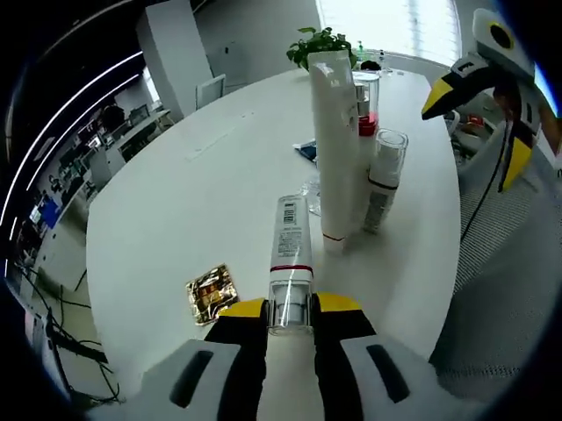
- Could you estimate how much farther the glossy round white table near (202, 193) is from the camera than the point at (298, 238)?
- 18.7 centimeters
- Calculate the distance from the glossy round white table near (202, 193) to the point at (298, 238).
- 25.3 centimeters
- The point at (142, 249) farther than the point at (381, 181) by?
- 12.1 centimeters
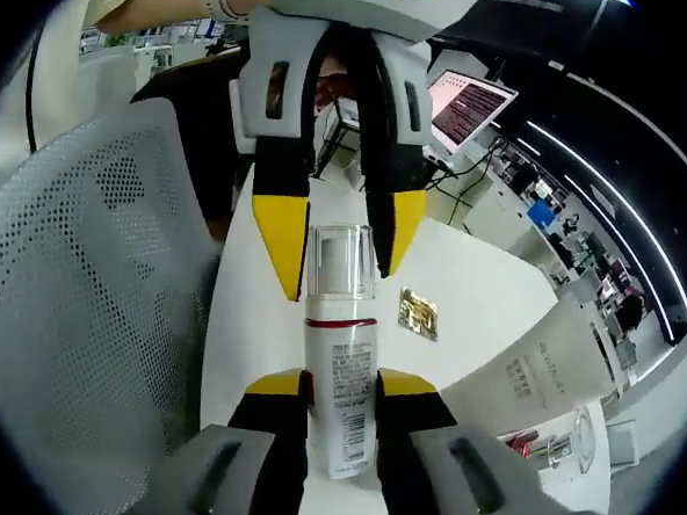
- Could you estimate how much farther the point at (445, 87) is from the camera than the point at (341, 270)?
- 43.8 centimeters
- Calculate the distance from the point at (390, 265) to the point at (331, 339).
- 5.1 centimeters
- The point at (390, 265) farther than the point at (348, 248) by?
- 2.4 centimeters
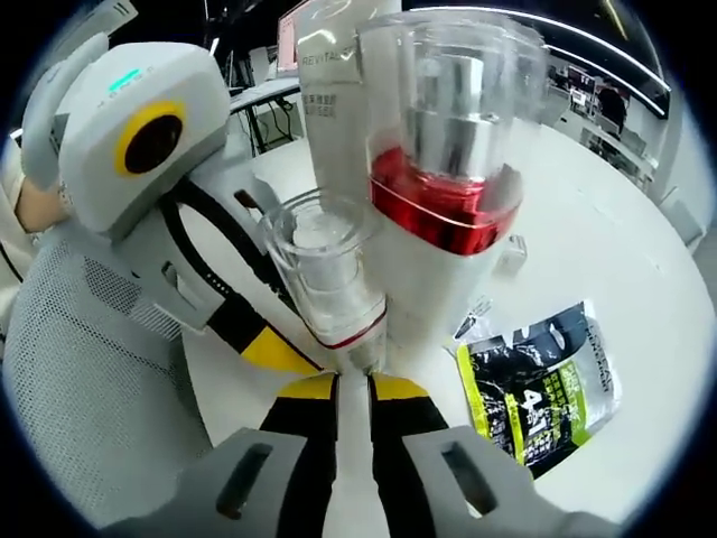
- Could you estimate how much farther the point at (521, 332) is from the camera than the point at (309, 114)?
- 6.3 centimeters
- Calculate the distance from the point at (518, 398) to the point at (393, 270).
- 13.7 centimeters
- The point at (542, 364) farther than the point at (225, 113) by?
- 5.2 centimeters
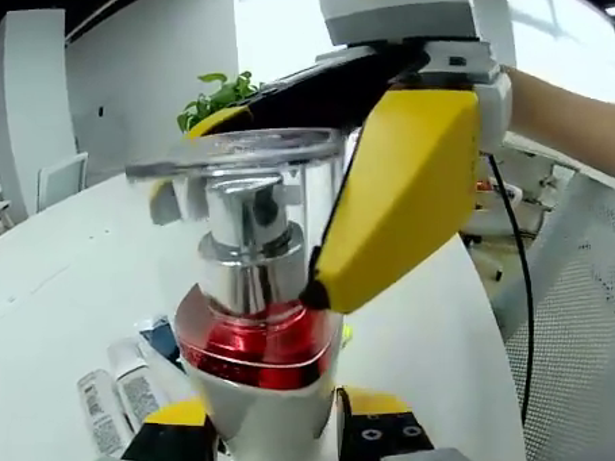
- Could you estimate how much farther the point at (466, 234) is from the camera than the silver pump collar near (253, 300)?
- 145.5 centimeters
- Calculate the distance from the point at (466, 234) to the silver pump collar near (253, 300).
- 174.4 centimeters
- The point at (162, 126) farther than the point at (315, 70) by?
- 235.3 centimeters
